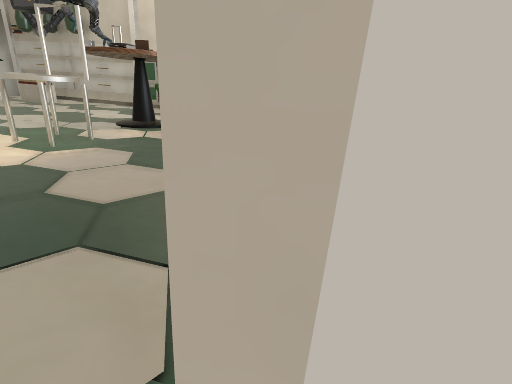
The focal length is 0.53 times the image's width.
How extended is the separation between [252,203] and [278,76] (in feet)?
0.26

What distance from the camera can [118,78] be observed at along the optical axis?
16.834ft

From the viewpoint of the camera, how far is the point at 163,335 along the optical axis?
1.823ft

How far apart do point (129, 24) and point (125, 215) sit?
5.05 metres

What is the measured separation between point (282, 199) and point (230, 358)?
156mm

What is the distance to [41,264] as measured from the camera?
737mm

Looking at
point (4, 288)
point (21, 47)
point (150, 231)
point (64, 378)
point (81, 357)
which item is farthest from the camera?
point (21, 47)

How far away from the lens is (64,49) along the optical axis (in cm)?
518.3

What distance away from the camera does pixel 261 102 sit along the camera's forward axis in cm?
16.1

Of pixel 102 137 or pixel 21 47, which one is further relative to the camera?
pixel 21 47

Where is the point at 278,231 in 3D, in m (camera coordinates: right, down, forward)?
(0.015, 0.027, 0.186)

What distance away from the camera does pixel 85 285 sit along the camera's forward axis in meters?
0.67

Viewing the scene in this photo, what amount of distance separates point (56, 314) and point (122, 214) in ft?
1.61

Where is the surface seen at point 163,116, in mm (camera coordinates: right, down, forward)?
(-60, -49, 180)

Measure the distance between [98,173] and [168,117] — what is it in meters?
1.50

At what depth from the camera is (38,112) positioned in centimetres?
357.8

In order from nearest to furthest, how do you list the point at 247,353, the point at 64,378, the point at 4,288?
the point at 247,353, the point at 64,378, the point at 4,288

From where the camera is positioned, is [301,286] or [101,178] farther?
[101,178]

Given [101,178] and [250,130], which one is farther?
[101,178]

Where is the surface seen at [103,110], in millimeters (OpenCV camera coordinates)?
(-2371, -1267, 4289)

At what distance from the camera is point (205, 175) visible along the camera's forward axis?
186 millimetres

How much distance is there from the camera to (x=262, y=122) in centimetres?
16.5

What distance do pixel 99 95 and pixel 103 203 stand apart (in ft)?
17.18
